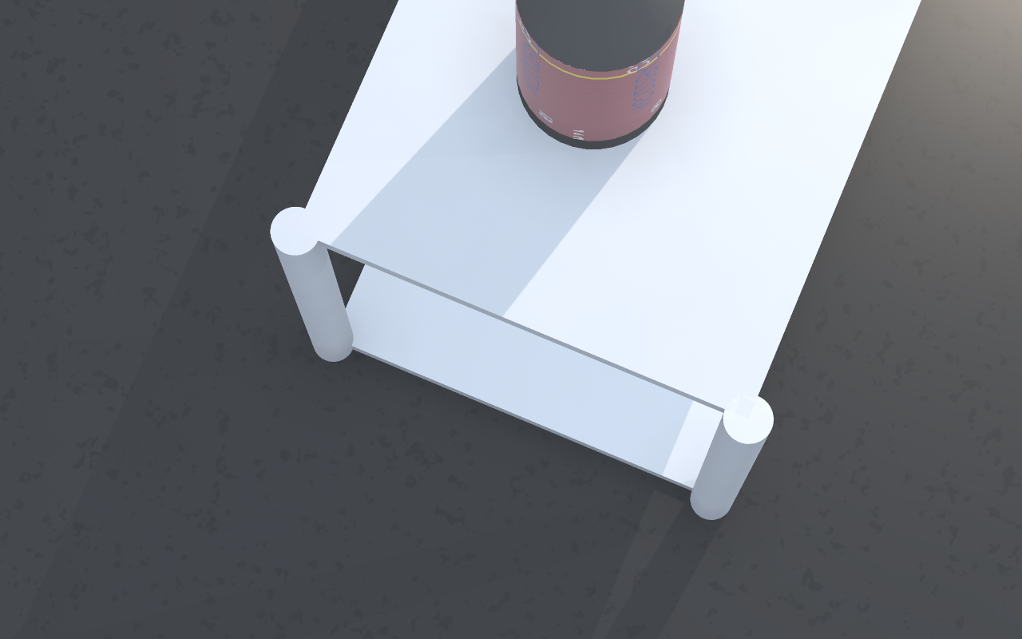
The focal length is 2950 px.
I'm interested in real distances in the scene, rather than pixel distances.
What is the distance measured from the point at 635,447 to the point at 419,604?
0.137m

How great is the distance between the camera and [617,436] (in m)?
1.518

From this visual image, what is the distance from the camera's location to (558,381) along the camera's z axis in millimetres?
1524

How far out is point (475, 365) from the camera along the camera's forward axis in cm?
152.6

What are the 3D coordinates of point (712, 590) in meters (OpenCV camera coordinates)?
(0.104, 0.139, 1.512)

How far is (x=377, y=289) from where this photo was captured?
1.534 metres

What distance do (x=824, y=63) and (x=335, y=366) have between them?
1.176 ft

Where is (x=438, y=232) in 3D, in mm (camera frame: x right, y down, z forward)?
(-31, -38, 1283)

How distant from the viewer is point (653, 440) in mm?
1518

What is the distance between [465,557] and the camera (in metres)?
1.516

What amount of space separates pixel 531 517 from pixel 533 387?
0.067 meters

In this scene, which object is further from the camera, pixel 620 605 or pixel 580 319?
pixel 620 605

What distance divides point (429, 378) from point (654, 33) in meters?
0.416

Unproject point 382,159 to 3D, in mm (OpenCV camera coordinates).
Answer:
(-56, -70, 1290)

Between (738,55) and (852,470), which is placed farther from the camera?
(852,470)

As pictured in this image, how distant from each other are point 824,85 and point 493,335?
297 mm

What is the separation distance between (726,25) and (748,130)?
0.049 meters

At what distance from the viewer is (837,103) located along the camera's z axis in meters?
1.293

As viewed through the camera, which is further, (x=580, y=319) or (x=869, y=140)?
(x=869, y=140)

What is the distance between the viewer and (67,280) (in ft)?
5.071

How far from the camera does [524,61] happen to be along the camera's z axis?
3.999ft
